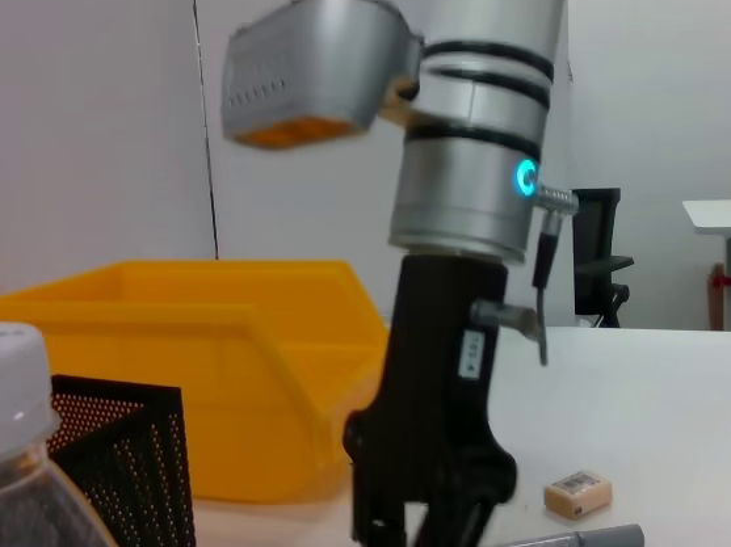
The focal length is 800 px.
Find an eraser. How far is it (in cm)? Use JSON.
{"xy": [584, 491], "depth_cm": 43.6}
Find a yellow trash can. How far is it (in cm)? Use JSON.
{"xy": [269, 346], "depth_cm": 43.6}
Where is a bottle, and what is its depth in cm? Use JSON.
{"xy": [45, 513], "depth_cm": 15.2}
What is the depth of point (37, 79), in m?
0.657
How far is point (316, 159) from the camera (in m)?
0.880
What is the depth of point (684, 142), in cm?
268.0
